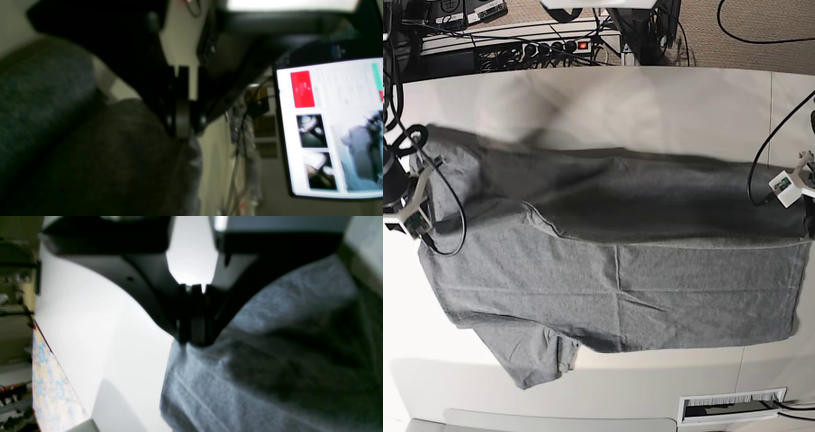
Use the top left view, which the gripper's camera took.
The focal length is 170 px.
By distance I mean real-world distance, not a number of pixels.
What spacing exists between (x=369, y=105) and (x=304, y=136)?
194 millimetres

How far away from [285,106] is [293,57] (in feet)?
0.558

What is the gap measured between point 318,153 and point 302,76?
0.788ft

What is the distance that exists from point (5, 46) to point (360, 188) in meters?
0.739

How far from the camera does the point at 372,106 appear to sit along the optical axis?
0.499 metres

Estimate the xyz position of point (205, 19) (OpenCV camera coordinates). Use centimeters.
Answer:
(4.5, -28.4, 54.9)

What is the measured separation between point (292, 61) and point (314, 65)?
0.060 m

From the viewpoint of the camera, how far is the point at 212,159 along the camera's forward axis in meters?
0.473

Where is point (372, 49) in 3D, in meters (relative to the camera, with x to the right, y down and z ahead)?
(0.548, -0.177, 0.522)

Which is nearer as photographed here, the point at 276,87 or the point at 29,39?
the point at 29,39

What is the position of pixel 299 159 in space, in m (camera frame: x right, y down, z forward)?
(0.327, 0.156, 0.530)

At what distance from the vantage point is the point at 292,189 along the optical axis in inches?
20.67

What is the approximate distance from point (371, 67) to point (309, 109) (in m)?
0.214

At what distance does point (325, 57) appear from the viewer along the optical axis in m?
0.558

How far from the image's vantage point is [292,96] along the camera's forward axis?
0.564 metres

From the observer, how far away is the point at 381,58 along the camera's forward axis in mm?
510

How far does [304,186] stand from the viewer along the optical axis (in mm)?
516

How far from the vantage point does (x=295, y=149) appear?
0.537 metres

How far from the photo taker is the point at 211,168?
1.507 feet

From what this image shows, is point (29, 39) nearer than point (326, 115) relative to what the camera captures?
Yes

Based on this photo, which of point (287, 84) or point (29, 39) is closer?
point (29, 39)
